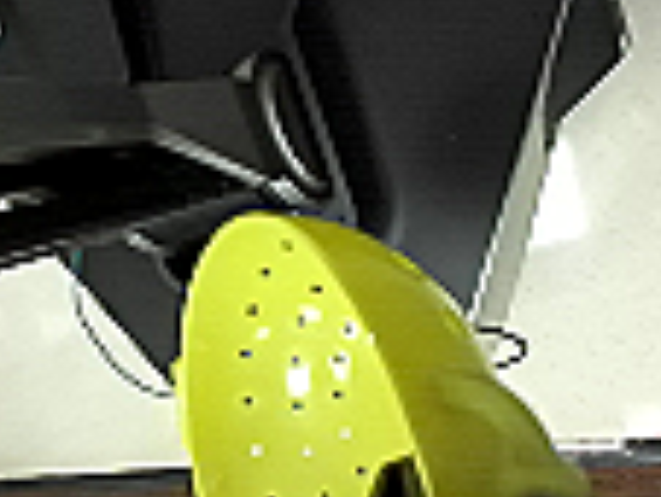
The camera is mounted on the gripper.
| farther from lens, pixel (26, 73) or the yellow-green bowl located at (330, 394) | pixel (26, 73) |
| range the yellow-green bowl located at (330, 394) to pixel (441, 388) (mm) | 81 |
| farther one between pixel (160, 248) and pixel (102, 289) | pixel (102, 289) |
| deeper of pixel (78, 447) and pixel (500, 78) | pixel (78, 447) |
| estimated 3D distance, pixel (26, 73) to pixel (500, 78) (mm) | 515 |
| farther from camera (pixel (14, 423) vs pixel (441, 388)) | pixel (14, 423) |
